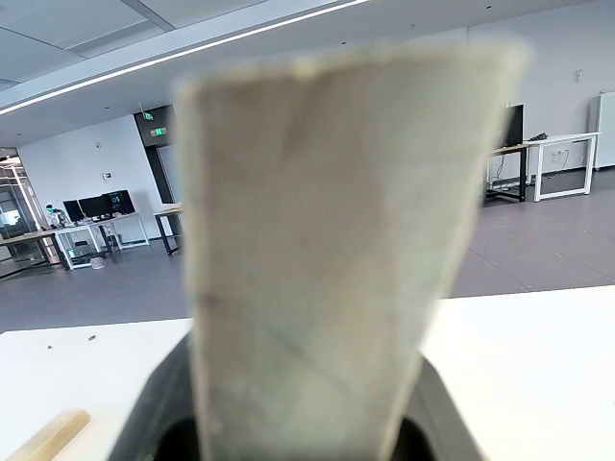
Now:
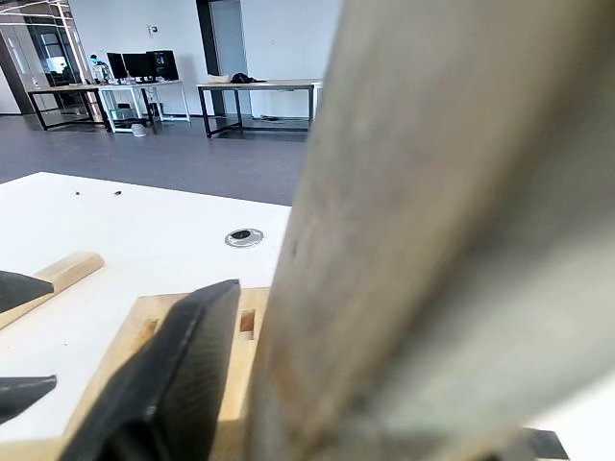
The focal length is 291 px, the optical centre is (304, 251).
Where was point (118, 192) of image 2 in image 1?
[92, 337]
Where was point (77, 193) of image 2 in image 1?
[49, 347]
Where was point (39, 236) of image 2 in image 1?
[16, 402]
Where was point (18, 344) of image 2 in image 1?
out of view
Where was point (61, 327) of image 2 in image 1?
out of view
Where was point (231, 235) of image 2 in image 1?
hidden
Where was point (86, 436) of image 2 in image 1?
on the gripper
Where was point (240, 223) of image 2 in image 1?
hidden
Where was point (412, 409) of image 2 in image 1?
out of view
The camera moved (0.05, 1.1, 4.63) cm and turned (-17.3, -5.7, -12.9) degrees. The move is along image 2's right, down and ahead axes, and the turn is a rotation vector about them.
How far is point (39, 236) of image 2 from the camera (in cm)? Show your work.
Same point in image 1: (16, 402)
Lens distortion: too large to triangulate
Depth by eye: about 41.1 cm
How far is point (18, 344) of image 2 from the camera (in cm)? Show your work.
Same point in image 1: out of view, so can't triangulate
Depth by eye: about 25.3 cm
